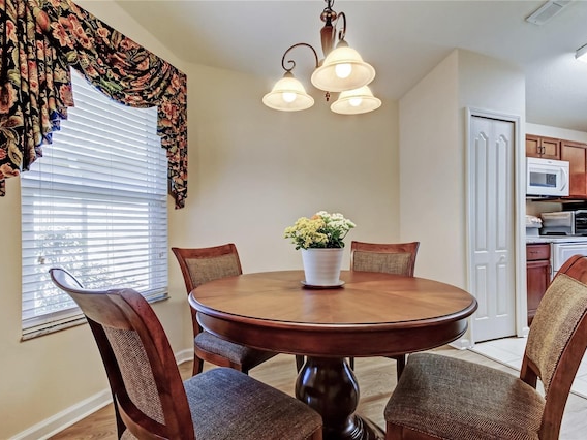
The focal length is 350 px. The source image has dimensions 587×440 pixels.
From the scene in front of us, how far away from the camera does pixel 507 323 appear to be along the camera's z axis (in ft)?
10.4

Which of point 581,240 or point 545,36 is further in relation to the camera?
point 581,240

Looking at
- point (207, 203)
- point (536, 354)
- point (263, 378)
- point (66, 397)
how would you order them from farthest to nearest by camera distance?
point (207, 203)
point (263, 378)
point (66, 397)
point (536, 354)

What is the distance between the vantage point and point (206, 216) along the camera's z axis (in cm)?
283

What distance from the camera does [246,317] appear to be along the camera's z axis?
1.08 meters

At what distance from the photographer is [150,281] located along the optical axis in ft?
8.28

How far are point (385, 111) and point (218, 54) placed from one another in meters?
1.81

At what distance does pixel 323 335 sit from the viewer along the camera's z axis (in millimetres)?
987

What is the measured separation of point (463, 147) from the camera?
294 cm

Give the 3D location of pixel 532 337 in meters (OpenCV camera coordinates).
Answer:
(0.86, 0.42, 1.25)

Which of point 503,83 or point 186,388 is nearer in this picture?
point 186,388

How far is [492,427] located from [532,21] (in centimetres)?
299

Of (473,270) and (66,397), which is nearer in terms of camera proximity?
(66,397)

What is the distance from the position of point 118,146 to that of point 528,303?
12.6 feet

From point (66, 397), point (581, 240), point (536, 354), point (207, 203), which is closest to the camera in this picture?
point (536, 354)

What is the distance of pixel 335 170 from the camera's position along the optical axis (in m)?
3.38

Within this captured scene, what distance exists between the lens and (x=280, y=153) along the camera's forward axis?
3.13 m

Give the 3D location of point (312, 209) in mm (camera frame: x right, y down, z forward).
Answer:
(179, -103, 3259)

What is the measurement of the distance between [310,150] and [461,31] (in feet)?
4.99

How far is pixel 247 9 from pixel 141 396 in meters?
2.38

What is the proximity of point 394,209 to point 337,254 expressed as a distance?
234 centimetres

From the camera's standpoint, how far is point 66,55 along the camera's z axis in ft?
5.54

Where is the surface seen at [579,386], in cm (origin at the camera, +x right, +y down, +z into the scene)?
(188, 110, 231)
